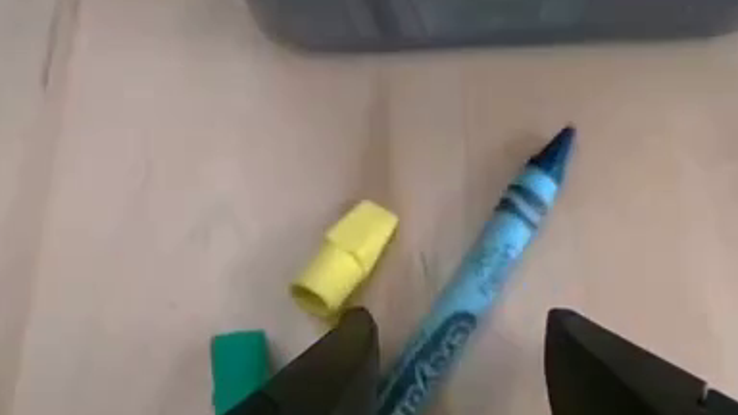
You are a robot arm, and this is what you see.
Which way the yellow stub seen at (344,254) moves to reach the blue crayon, left or right in the image: right.
Which way the green stub seen at (241,369) moves to reach the blue crayon, left or right in the image: right.
